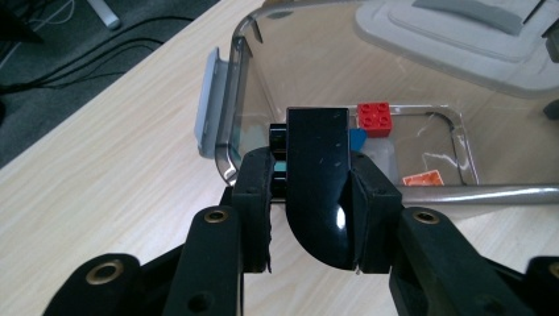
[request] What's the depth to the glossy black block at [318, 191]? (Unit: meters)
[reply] Its depth is about 0.091 metres.
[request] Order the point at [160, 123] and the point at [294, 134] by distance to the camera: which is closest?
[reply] The point at [294, 134] is nearer.
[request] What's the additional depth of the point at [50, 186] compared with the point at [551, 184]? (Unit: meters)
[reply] The gap is 0.196 metres.
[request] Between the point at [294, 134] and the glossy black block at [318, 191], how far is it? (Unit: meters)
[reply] ~0.020 metres
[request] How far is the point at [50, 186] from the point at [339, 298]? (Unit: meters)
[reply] Estimated: 0.356 metres.
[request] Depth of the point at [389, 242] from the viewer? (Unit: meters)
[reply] 0.078 metres, roughly.
